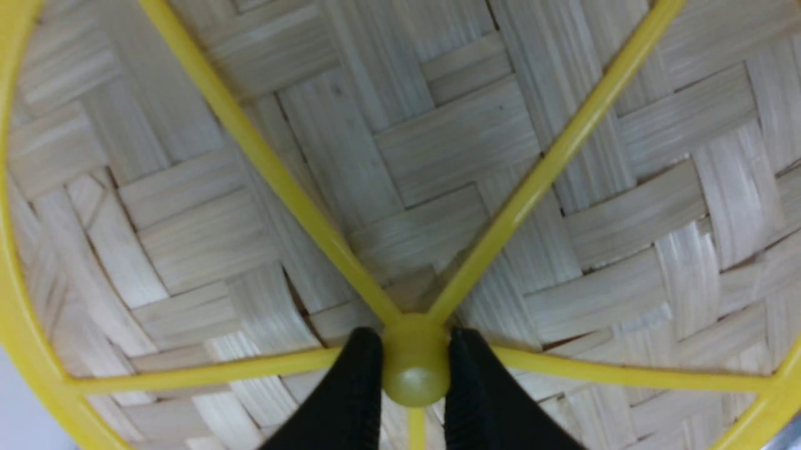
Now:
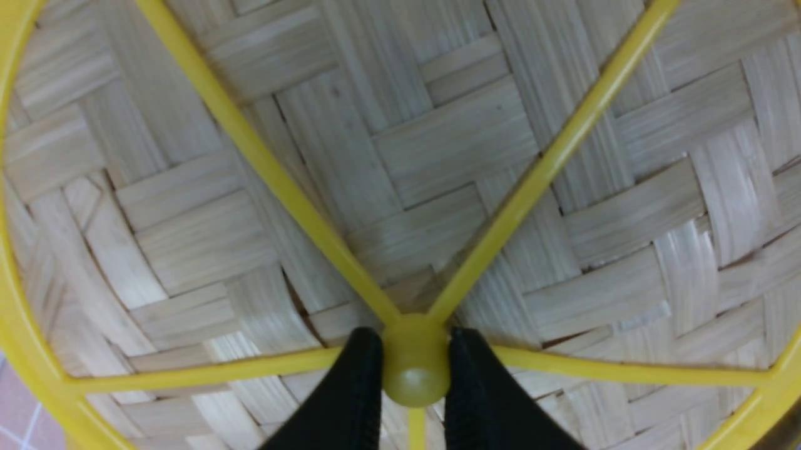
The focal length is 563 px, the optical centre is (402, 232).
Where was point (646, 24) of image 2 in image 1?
moved
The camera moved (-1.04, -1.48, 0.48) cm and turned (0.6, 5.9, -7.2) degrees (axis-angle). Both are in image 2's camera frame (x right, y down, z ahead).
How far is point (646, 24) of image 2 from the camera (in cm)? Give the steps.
In image 1: it moved, so can't triangulate
Depth ≈ 10.1 cm
